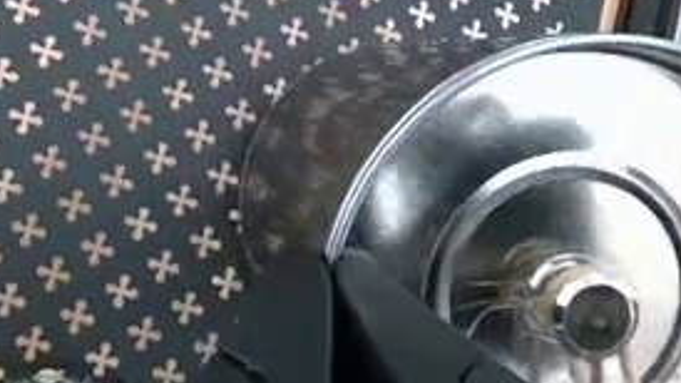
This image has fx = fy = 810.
- What's the z-distance of the surface at 50,70 from the camera, in centimetres? Format: JSON
- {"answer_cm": 17.9}
- Measure the straight-line distance from the surface at 545,85 to the surface at 50,70. Answer in centimetres. Format: JSON
- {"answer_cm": 11.1}
- distance the surface at 48,110 and the surface at 625,150
Answer in centimetres. Format: JSON
- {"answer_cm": 12.1}
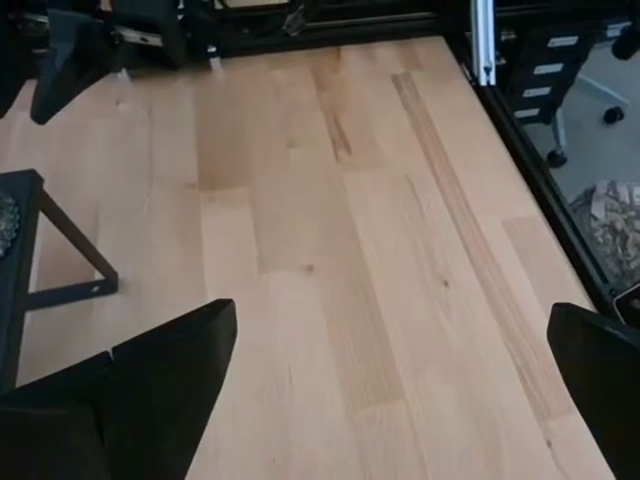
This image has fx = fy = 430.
- What's the z-distance of the surface at 334,87 from the camera, in centimetres? Format: JSON
- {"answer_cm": 51.3}
- Measure the straight-line distance from the surface at 108,310 to the surface at 407,403. Answer in centimetres. Format: JSON
- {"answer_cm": 25.4}
- distance the surface at 558,248 and the surface at 287,54
Answer in centimetres. Format: JSON
- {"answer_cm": 39.0}
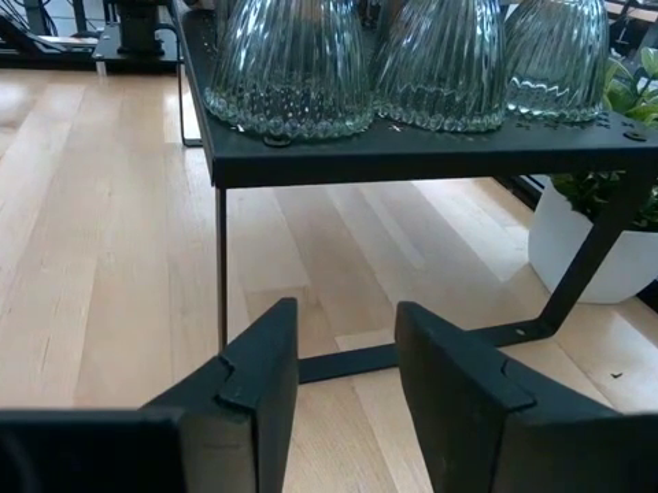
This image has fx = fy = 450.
- What's the z-distance of the surface at 284,226 from the camera, in centimetres? Format: JSON
- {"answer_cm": 35.7}
- Measure the straight-line distance from the surface at 150,288 to the surface at 599,303. Answer in centimetres. Format: JSON
- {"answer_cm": 31.5}
- distance the surface at 284,226 and the surface at 481,303
Answer in centimetres. Format: JSON
- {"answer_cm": 15.9}
